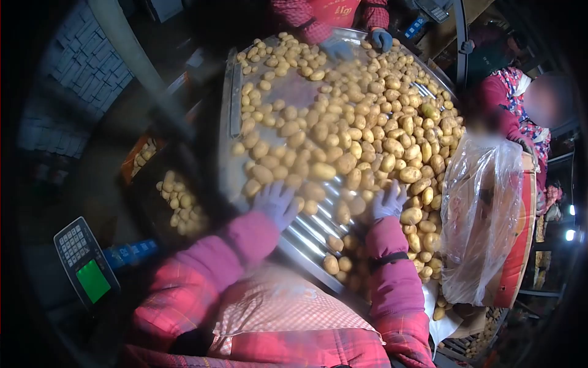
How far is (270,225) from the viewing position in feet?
1.299

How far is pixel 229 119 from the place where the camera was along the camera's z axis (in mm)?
479

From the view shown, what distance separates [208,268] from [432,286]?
652 millimetres

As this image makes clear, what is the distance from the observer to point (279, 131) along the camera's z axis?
516 mm

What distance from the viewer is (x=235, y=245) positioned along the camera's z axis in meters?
0.338

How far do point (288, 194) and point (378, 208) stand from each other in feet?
0.726

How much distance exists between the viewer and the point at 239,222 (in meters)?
0.359

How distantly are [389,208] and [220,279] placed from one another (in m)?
0.403

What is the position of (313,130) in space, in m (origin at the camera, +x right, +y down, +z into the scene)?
(0.034, -0.147, 0.518)

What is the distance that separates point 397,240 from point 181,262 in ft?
1.383

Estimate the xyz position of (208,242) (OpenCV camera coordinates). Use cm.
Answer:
(-17.2, 11.2, 31.1)

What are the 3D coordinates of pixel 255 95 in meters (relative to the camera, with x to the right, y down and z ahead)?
(-0.135, -0.265, 0.513)

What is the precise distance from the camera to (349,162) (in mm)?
487

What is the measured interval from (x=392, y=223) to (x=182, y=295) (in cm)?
41.8

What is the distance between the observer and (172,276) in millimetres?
216

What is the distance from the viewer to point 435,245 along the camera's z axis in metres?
0.376

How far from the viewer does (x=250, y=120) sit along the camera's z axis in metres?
0.495
